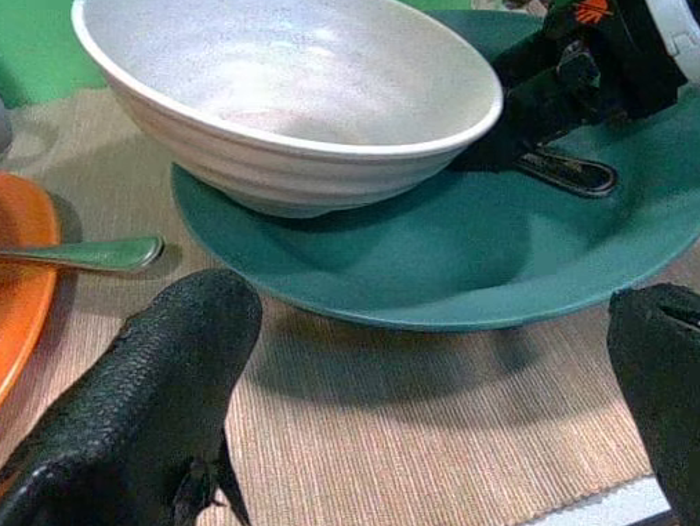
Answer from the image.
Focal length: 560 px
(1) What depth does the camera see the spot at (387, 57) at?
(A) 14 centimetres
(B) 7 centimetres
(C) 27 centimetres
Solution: C
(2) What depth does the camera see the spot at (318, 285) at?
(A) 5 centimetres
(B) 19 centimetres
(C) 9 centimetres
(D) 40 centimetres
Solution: B
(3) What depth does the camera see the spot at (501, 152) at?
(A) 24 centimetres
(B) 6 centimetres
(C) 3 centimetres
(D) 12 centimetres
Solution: A
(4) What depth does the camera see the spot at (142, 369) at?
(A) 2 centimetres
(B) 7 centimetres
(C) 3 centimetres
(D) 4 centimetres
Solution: B
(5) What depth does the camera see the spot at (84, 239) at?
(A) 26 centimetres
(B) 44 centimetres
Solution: A
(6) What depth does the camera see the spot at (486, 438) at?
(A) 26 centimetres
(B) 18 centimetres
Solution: B
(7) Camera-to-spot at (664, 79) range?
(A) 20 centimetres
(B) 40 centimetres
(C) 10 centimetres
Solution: A
